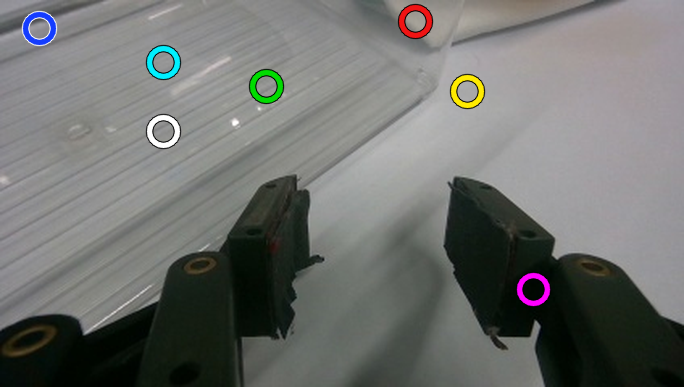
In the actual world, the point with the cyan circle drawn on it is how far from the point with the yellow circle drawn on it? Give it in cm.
about 14.1 cm

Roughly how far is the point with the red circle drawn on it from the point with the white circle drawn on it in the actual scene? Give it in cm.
about 12.0 cm

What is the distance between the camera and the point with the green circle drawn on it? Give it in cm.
about 15.7 cm

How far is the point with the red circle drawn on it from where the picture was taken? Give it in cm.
about 16.0 cm

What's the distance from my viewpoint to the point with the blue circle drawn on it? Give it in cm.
about 17.6 cm

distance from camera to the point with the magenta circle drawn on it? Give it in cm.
about 6.8 cm

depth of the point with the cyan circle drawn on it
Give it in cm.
about 16.4 cm

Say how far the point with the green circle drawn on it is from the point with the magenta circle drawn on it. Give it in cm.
about 13.2 cm

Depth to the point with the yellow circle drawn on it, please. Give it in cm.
about 15.7 cm

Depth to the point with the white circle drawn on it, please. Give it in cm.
about 14.1 cm

